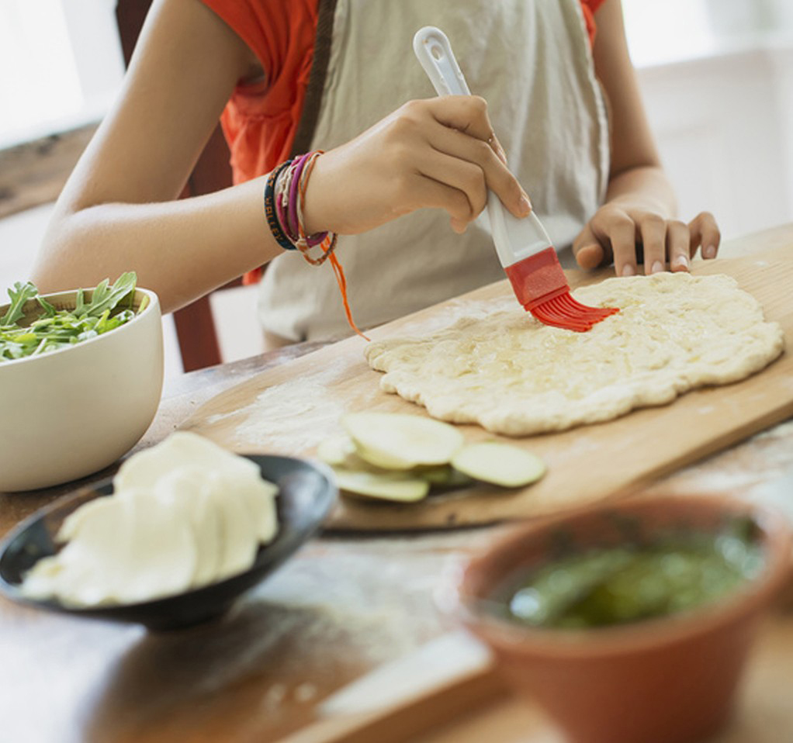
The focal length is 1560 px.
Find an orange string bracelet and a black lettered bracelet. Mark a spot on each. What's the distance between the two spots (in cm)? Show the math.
Orange string bracelet: pixel (324, 245), depth: about 103.8 cm
Black lettered bracelet: pixel (273, 210), depth: about 100.7 cm
Gap in the image plane: about 3.8 cm
Depth gap = 103.8 - 100.7 = 3.1 cm
Distance = sqrt(gap in the image plane^2 + depth gap^2) = sqrt(3.8^2 + 3.1^2) = 4.9 cm
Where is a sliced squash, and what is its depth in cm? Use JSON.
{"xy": [402, 439], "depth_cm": 79.8}
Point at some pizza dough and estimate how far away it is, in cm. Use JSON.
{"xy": [590, 361], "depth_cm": 89.3}
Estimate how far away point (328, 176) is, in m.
0.98
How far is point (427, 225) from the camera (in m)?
1.18
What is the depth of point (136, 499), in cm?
68.7
